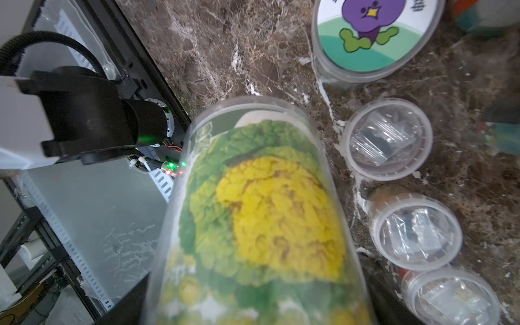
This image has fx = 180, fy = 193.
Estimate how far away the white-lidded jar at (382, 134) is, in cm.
14.9
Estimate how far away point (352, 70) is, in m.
0.140
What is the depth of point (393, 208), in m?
0.168
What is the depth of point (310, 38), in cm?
21.7
